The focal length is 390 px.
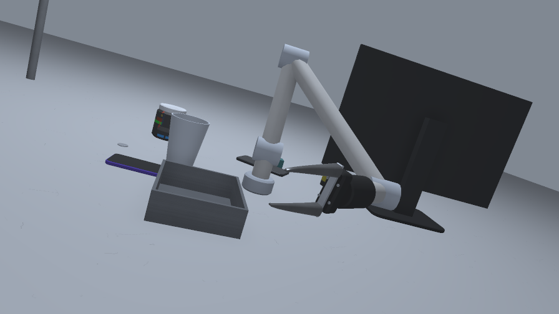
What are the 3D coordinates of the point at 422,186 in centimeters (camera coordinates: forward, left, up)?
(105.4, -39.0, -8.1)

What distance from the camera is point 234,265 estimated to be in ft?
1.75

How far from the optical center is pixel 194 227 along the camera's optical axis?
0.60 metres

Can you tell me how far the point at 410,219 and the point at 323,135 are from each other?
1599mm

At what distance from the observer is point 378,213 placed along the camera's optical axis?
1001 millimetres

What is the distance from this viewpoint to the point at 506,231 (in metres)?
1.32

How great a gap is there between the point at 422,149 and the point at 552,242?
0.75m

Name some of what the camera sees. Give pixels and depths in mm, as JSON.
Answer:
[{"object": "bin", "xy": [196, 208], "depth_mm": 594}, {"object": "monitor", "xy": [428, 132], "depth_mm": 1020}, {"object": "phone", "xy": [133, 164], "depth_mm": 797}, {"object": "cup", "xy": [185, 137], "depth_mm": 884}]

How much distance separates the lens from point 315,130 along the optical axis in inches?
109.82

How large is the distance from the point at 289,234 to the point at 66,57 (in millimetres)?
2479

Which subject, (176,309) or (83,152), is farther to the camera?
(83,152)

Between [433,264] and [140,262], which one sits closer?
[140,262]

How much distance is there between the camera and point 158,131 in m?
1.11

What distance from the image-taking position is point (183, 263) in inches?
19.65

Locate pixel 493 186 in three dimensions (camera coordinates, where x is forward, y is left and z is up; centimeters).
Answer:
(111.2, -61.5, -8.5)

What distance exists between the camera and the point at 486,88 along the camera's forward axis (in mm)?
1041

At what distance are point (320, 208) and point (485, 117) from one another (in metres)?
0.68
